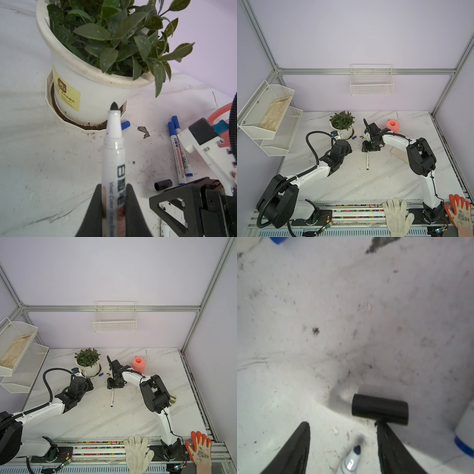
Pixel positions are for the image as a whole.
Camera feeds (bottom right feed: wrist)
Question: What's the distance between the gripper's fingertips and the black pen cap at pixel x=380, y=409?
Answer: 32 mm.

